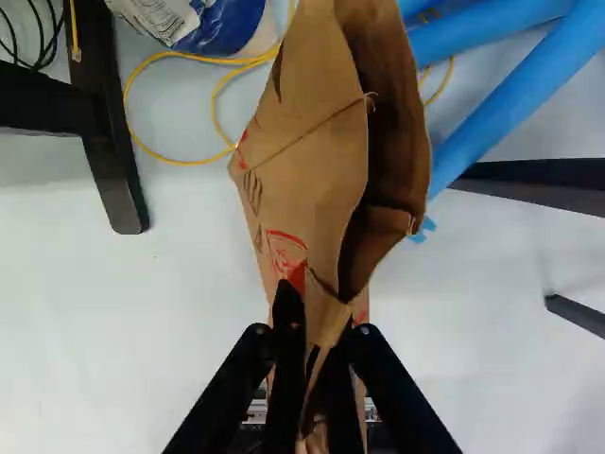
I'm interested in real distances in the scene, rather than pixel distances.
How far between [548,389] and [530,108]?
31.16 inches

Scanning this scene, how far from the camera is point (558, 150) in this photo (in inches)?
17.72

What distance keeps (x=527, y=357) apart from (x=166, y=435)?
106.0 cm

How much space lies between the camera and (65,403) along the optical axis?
649 mm

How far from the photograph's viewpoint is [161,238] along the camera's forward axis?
0.505 m

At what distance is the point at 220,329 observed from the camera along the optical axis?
0.571 metres

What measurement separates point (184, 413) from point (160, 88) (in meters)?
0.831

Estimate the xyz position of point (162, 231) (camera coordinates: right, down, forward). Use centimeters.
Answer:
(-32.9, -1.3, 50.0)

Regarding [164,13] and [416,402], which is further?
[164,13]

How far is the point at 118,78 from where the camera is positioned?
0.408 metres

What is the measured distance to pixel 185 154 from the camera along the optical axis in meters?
0.455

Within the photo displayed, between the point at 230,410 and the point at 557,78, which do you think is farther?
the point at 557,78

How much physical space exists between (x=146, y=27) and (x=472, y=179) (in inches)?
20.85

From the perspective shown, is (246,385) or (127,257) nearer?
(246,385)

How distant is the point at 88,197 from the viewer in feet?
1.572

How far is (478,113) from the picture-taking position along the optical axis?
0.320m

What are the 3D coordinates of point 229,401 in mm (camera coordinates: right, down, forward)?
(-33, 67, 92)
